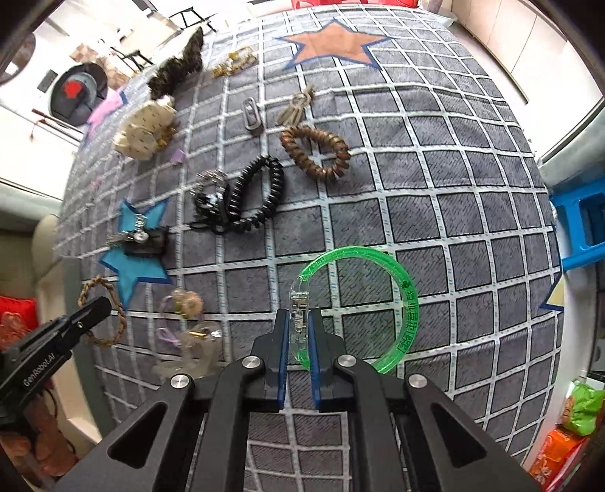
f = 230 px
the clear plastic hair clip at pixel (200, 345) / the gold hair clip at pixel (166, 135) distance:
9.2 inches
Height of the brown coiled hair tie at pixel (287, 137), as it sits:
0.7 inches
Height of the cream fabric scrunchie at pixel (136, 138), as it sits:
1.9 inches
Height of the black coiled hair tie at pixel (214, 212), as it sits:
0.8 inches
